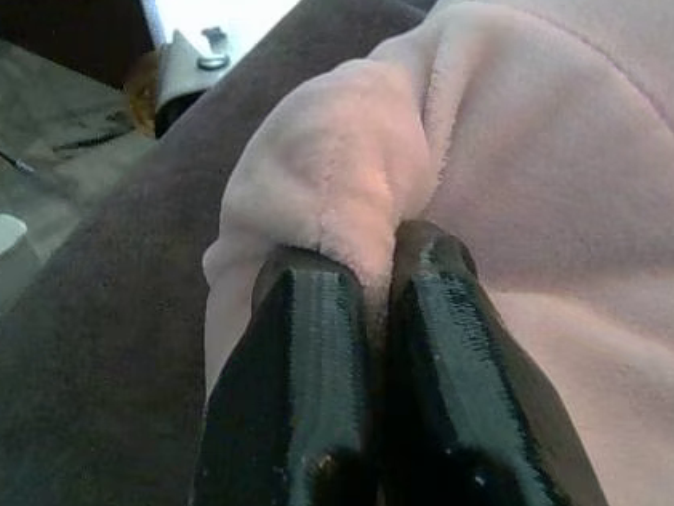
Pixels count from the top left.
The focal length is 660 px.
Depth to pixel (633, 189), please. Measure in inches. It's 4.0 in away.
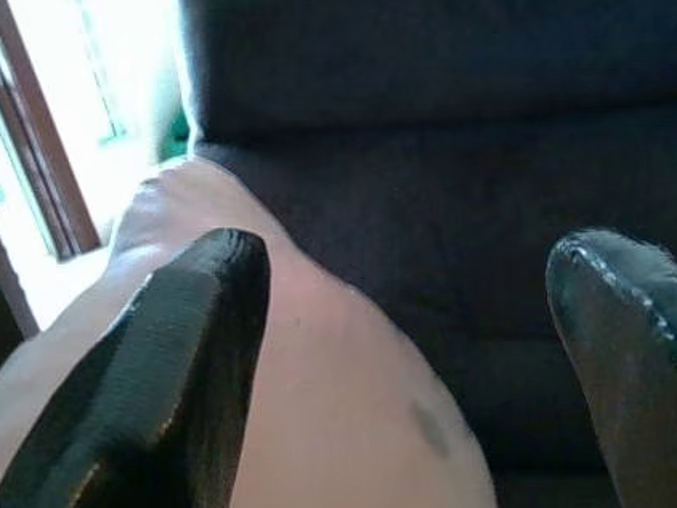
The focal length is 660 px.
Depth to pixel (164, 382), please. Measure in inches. It's 2.5 in away.
